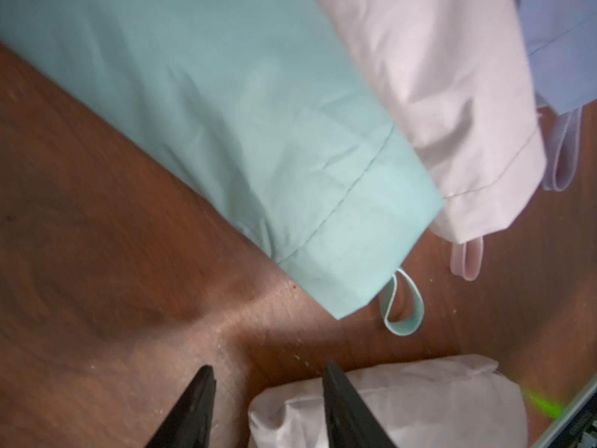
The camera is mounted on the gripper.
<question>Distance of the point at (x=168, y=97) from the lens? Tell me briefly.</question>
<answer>6.4 cm, roughly.</answer>
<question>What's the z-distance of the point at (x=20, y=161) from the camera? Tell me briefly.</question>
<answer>Estimated at 7.6 cm.</answer>
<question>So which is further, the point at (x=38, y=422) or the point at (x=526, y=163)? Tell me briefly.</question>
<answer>The point at (x=526, y=163), by depth.</answer>
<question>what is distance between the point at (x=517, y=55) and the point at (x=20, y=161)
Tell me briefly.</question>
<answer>Looks like 18.3 cm.</answer>
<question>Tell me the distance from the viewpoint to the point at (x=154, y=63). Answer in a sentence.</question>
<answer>It's roughly 6.1 cm from the lens.</answer>
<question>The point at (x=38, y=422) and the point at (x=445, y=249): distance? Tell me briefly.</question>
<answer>Somewhere around 22.1 cm.</answer>
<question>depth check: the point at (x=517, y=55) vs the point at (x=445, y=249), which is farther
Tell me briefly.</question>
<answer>The point at (x=445, y=249), by depth.</answer>
